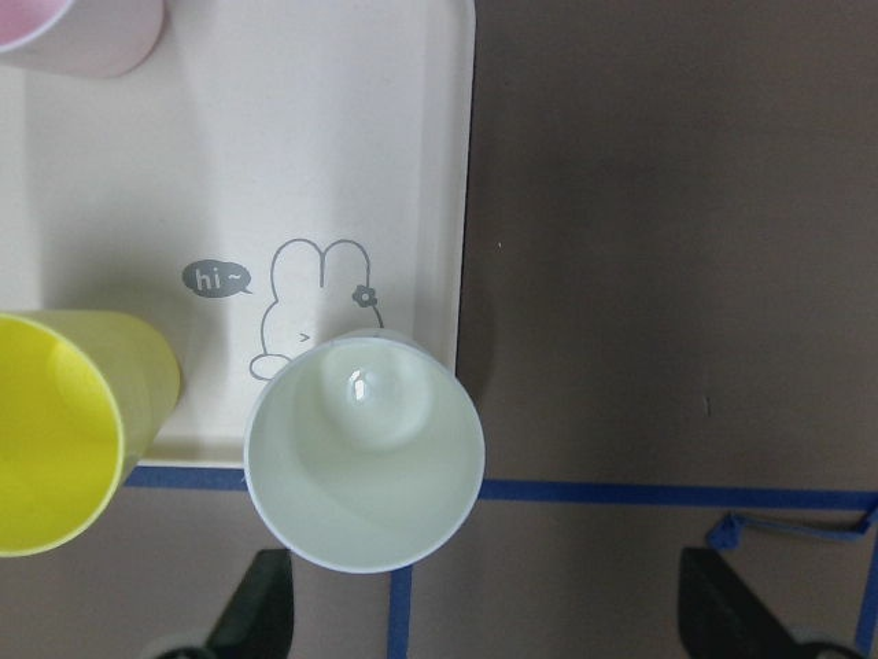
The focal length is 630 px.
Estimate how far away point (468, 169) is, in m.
0.245
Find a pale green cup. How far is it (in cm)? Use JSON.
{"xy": [364, 460], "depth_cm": 24.1}
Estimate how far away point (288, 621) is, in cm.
14.2
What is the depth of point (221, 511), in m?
0.261
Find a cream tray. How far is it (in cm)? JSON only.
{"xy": [343, 164], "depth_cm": 24.0}
